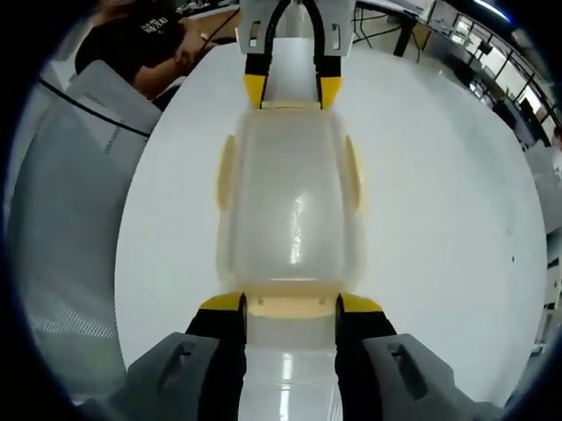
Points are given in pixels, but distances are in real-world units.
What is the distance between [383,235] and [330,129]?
11.2 centimetres

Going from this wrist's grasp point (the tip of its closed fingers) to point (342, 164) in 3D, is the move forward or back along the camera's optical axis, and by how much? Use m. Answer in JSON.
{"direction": "forward", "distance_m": 0.026}

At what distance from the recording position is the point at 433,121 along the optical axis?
7.72 inches

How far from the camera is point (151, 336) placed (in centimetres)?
11.6

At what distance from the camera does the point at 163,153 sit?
0.178 meters

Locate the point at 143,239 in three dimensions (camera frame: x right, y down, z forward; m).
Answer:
(-0.146, 0.026, 0.146)

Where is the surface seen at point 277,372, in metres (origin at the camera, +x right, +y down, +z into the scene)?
(-0.008, 0.131, 0.111)

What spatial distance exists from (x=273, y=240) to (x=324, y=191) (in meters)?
0.056

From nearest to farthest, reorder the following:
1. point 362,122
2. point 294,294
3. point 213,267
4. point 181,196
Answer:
point 294,294 < point 213,267 < point 181,196 < point 362,122

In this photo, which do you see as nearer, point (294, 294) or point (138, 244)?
point (294, 294)

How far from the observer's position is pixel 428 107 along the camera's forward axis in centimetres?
20.7

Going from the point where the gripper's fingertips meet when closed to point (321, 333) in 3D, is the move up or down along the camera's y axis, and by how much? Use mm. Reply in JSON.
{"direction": "down", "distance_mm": 39}

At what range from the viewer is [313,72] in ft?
0.725

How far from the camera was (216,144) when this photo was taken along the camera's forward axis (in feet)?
0.581

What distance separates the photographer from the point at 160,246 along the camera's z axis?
0.144 metres

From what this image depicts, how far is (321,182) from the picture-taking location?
0.147 meters

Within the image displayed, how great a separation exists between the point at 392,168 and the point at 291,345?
18.9 cm

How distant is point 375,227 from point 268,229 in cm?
9.1

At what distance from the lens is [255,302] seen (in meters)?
0.116

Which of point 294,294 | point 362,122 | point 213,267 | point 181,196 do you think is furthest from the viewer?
point 362,122

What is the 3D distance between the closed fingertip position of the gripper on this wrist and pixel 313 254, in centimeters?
2.7

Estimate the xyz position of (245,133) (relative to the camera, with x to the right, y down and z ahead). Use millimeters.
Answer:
(-41, -78, 166)

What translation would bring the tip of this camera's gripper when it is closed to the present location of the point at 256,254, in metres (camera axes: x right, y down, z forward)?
(-0.033, -0.026, 0.003)

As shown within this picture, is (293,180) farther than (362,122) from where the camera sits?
No

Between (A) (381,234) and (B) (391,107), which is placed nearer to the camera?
(A) (381,234)

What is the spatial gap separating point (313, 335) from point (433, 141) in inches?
10.72
